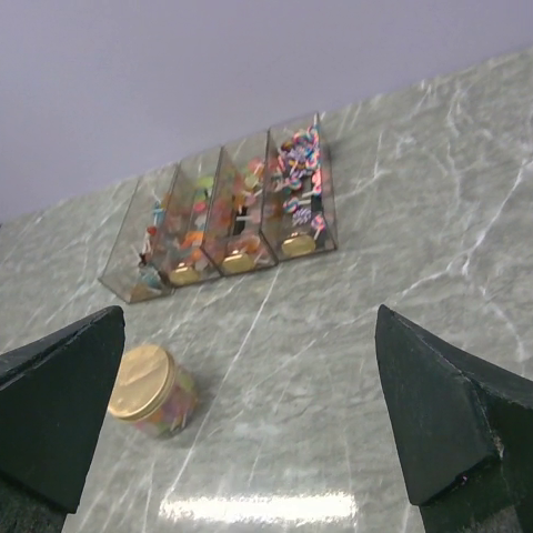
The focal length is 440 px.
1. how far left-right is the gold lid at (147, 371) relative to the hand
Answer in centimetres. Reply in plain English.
With respect to the gripper tips, the lateral displacement of the gold lid at (147, 371) is 11.5 centimetres left.
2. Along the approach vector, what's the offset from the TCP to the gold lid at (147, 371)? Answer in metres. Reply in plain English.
Along the gripper's pointing direction, the gold lid at (147, 371) lies ahead of the fingertips by 0.122 metres.
